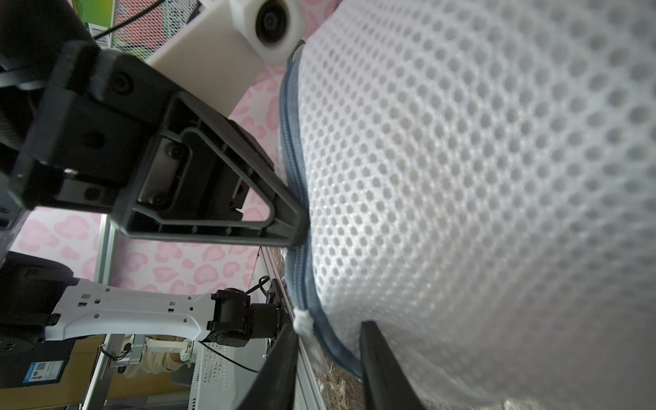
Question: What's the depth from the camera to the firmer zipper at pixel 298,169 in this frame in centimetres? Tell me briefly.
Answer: Roughly 8.8 cm.

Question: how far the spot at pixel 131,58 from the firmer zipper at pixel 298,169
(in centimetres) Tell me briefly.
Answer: roughly 7.7 cm

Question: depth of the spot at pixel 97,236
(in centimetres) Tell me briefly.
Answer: About 59.4 cm from the camera.

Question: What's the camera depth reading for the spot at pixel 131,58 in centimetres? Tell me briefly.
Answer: Roughly 8.9 cm from the viewpoint.

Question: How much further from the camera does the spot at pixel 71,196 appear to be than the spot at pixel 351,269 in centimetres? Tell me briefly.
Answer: Looks like 2.2 cm.

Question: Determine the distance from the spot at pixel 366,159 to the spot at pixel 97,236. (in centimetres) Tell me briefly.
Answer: I get 80.6 cm.

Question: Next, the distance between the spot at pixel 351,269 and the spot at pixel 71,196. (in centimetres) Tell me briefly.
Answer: Just about 11.7 cm.

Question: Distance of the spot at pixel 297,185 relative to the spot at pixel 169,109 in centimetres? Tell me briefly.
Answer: Close to 6.3 cm.

